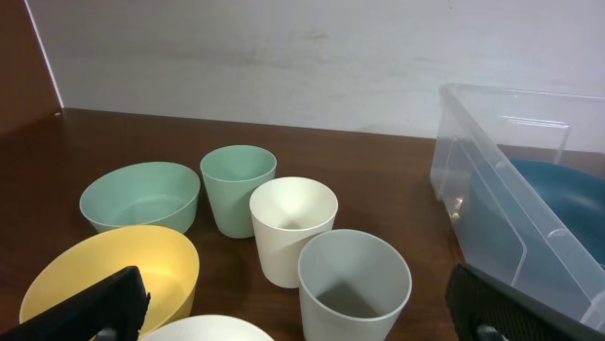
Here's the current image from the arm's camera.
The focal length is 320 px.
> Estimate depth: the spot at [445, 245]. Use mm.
approximately 359 mm
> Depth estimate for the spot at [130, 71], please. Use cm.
approximately 60.9 cm
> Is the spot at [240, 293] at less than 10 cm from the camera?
no
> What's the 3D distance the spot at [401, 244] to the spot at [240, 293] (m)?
approximately 0.185 m
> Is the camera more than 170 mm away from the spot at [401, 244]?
yes
